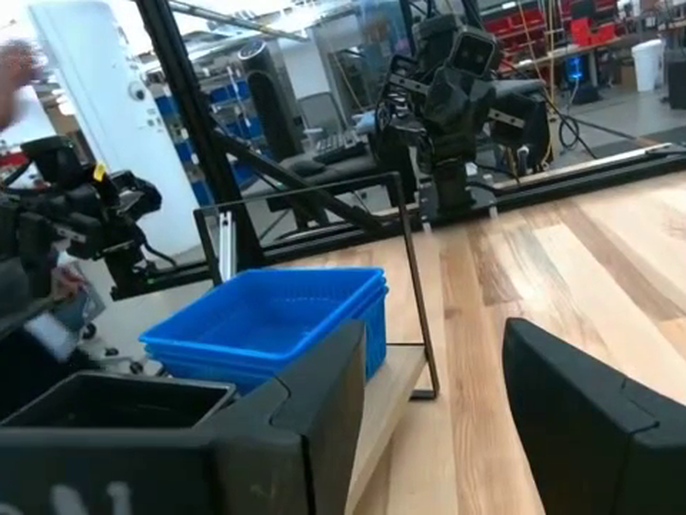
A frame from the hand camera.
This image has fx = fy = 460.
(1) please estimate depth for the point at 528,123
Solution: approx. 54.6 cm
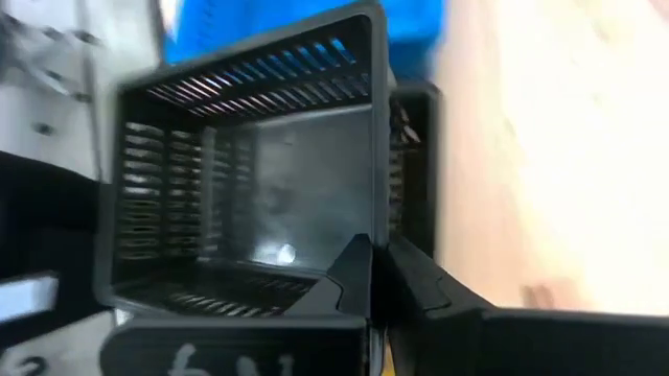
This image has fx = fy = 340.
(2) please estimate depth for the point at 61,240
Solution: approx. 65.5 cm
